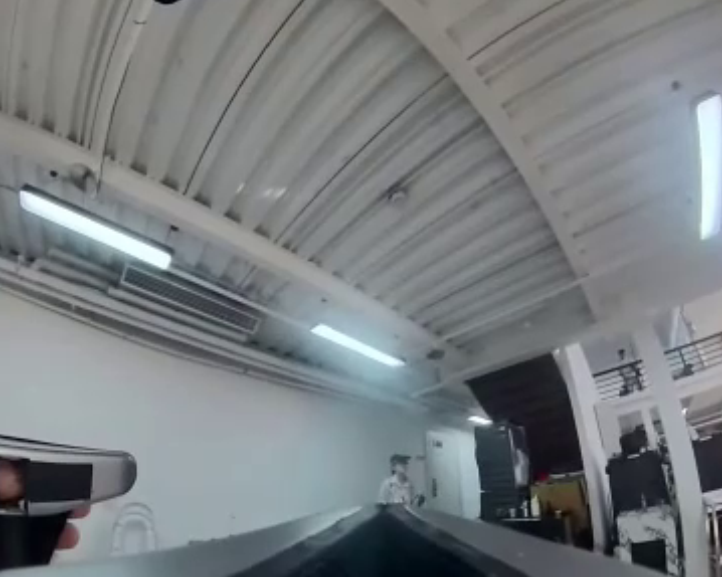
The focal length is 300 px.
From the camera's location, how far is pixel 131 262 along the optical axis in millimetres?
2208

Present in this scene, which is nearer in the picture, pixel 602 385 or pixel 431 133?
pixel 431 133

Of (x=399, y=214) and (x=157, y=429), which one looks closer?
(x=399, y=214)

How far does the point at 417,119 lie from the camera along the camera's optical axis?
1561mm

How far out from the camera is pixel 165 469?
2.237 m

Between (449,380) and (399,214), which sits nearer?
(399,214)

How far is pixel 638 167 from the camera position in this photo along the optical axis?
152.1 centimetres

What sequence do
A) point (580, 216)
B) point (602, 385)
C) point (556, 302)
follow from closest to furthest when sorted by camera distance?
point (580, 216), point (556, 302), point (602, 385)

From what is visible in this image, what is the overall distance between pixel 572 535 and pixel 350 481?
2.643 m

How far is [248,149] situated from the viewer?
1.722 meters

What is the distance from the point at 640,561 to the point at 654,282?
8.468ft

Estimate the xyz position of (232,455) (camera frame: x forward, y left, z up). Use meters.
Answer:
(2.692, 1.360, -1.642)

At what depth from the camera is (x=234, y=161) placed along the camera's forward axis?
5.848ft

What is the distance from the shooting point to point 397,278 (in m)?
2.587

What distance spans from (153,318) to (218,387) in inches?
39.39

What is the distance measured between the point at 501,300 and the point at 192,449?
3350 mm

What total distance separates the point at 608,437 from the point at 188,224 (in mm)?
5159

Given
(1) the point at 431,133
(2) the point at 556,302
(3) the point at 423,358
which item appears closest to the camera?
(1) the point at 431,133

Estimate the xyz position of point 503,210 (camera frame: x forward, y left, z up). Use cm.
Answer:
(196.6, -95.5, 56.5)

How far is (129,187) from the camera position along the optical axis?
170.7cm

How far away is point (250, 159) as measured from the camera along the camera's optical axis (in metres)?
1.774

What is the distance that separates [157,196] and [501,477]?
161.20 inches

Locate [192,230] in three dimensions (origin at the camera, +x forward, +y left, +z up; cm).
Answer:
(197.7, 113.5, 42.4)
